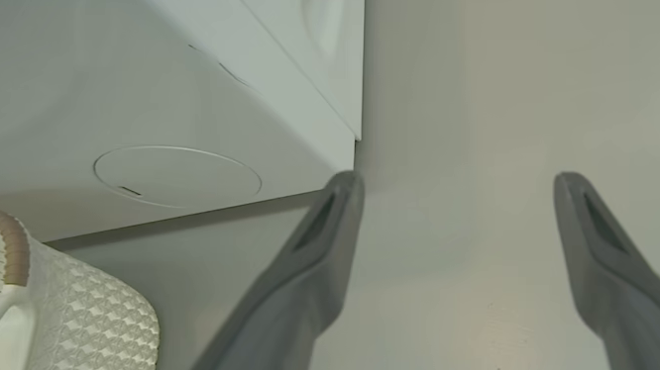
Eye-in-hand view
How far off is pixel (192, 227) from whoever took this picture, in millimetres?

473 millimeters

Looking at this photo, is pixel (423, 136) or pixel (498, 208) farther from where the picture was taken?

pixel (423, 136)

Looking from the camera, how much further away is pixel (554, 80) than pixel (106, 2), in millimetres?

145 millimeters

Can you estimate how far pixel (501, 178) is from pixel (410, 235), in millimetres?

82 millimeters

